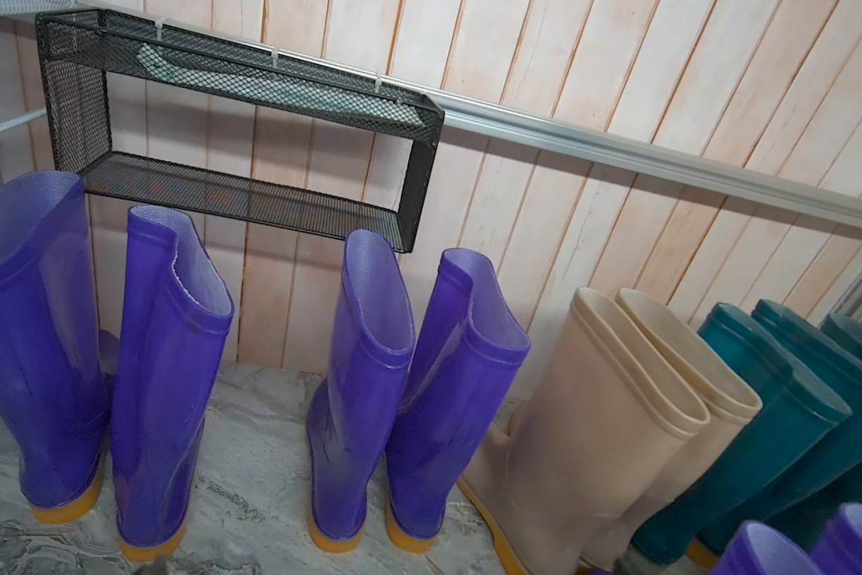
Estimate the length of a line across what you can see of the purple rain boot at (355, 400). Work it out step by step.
Actual size ≈ 28.4 cm
Edges: (323, 550), (390, 247)
Apparent size = √((390 − 323)² + (550 − 247)²) = 310 px
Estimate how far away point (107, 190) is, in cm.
42.8
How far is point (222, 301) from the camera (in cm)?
31.6
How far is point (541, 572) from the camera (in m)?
0.46
